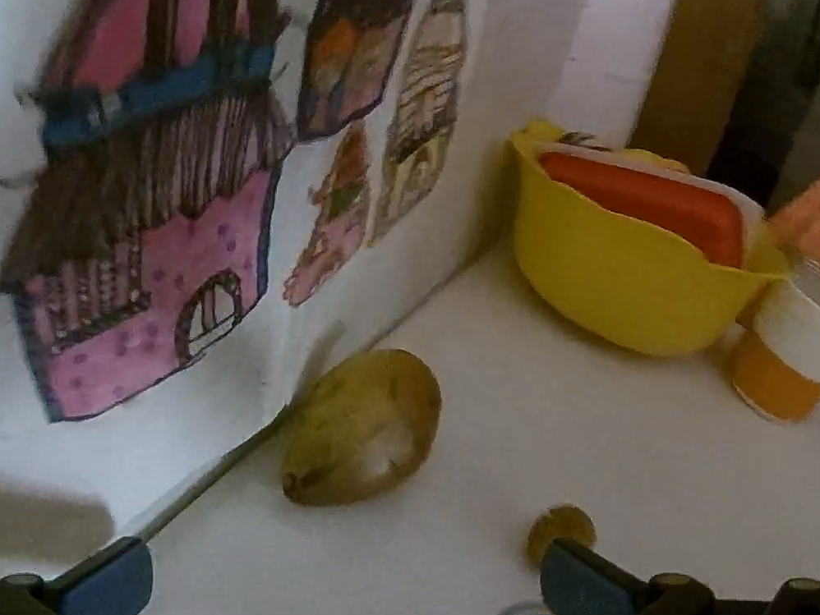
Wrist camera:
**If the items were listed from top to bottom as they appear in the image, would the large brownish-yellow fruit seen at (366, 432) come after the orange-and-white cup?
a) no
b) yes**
b

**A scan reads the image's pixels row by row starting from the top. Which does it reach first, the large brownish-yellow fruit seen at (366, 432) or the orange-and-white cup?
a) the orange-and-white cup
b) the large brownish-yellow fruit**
a

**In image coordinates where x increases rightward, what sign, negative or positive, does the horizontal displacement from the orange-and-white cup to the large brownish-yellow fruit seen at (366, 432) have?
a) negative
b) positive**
a

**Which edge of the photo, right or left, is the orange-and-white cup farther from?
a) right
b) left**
b

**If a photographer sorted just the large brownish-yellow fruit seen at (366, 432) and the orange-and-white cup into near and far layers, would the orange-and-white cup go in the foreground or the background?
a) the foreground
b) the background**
b

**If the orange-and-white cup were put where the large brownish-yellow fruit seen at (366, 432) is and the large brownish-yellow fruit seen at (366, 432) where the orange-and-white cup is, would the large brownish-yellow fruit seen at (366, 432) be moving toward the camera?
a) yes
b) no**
b

